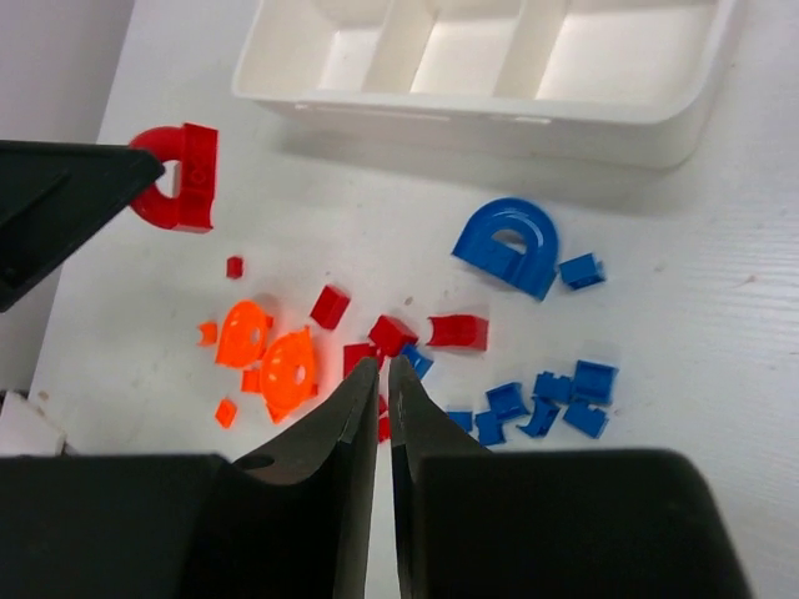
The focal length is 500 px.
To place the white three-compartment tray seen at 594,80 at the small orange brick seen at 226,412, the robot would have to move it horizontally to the left in the image.
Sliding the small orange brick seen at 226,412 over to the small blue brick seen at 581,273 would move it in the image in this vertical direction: up.
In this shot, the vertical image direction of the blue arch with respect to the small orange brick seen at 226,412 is up.
